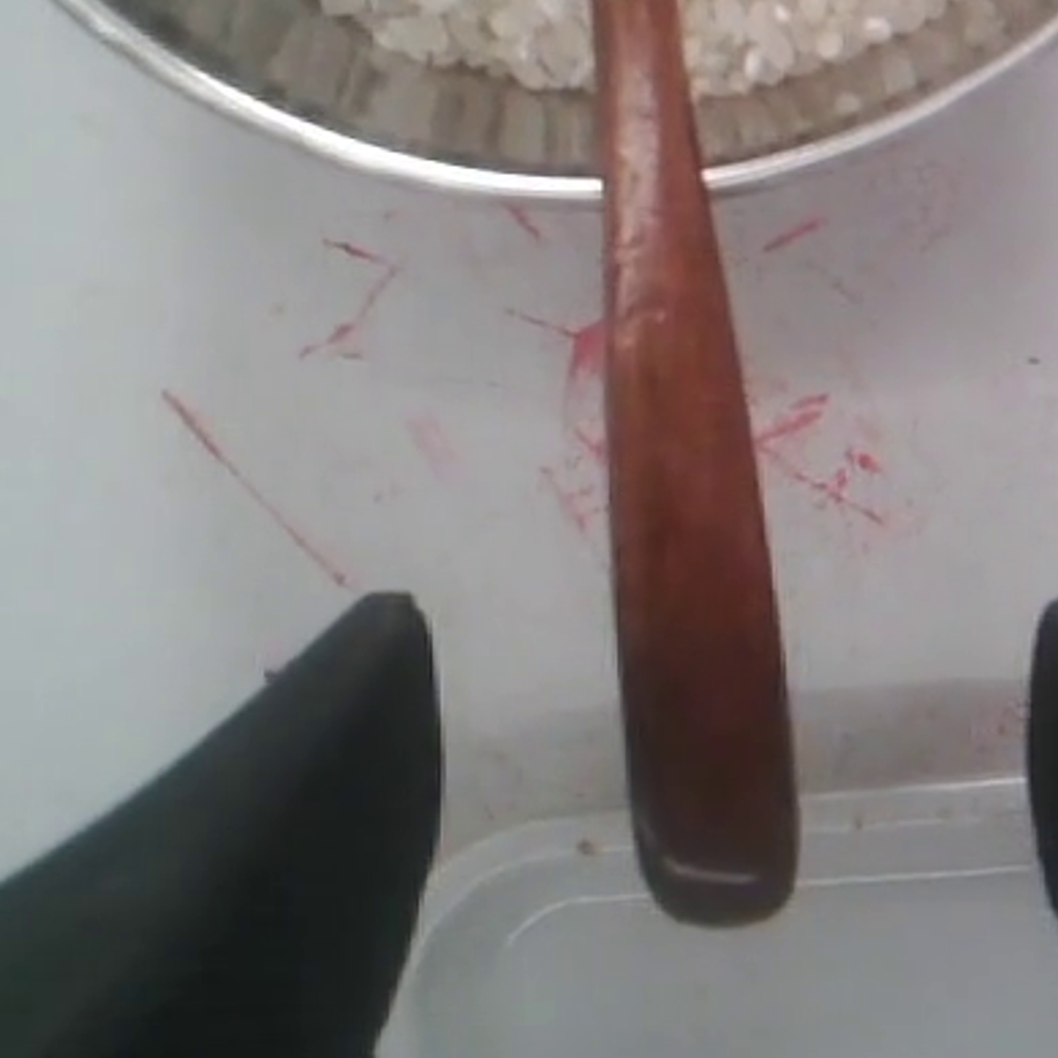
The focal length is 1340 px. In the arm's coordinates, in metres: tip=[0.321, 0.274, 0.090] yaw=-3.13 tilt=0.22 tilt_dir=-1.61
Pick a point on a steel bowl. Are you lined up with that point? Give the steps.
Steel bowl: at (189, 12)
Spot straight below the gripper: (719, 756)
Offset right in the image: about -0.051 m
Offset up in the image: about 0.067 m
Image right, in the arm's axes = (cos(yaw), sin(yaw)) = (cos(-3.13), sin(-3.13)) = (-1.000, -0.012)
Image up, in the arm's axes = (-sin(yaw), cos(yaw)) = (0.012, -1.000)
Move = offset right * image right + offset up * image up = -0.051 * (-1.000, -0.012) + 0.067 * (0.012, -1.000) = (0.052, -0.066) m
New position = tip + move = (0.321, 0.274) + (0.052, -0.066) = (0.373, 0.208) m
Distance to move = sqrt(0.052^2 + (-0.066)^2) = 0.084 m
Lined up (within 0.02 m)? 0.084 >= 0.02, so no
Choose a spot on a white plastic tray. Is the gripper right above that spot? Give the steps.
White plastic tray: at (678, 1004)
Spot straight below the gripper: (719, 756)
Offset right in the image: about -0.003 m
Offset up in the image: about -0.074 m
Image right, in the arm's axes = (cos(yaw), sin(yaw)) = (cos(-3.13), sin(-3.13)) = (-1.000, -0.012)
Image up, in the arm's axes = (-sin(yaw), cos(yaw)) = (0.012, -1.000)
Move = offset right * image right + offset up * image up = -0.003 * (-1.000, -0.012) + (-0.074) * (0.012, -1.000) = (0.002, 0.074) m
New position = tip + move = (0.321, 0.274) + (0.002, 0.074) = (0.323, 0.348) m
Distance to move = sqrt(0.002^2 + 0.074^2) = 0.074 m
Lined up (within 0.02 m)? 0.074 >= 0.02, so no
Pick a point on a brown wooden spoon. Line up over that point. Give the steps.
Brown wooden spoon: at (678, 433)
Spot straight below the gripper: (719, 756)
Offset right in the image: about -0.004 m
Offset up in the image: about 0.030 m
Image right, in the arm's axes = (cos(yaw), sin(yaw)) = (cos(-3.13), sin(-3.13)) = (-1.000, -0.012)
Image up, in the arm's axes = (-sin(yaw), cos(yaw)) = (0.012, -1.000)
Move = offset right * image right + offset up * image up = -0.004 * (-1.000, -0.012) + 0.030 * (0.012, -1.000) = (0.004, -0.030) m
New position = tip + move = (0.321, 0.274) + (0.004, -0.030) = (0.325, 0.244) m
Distance to move = sqrt(0.004^2 + (-0.030)^2) = 0.030 m
Already lined up (within 0.02 m)? 0.030 >= 0.02, so no
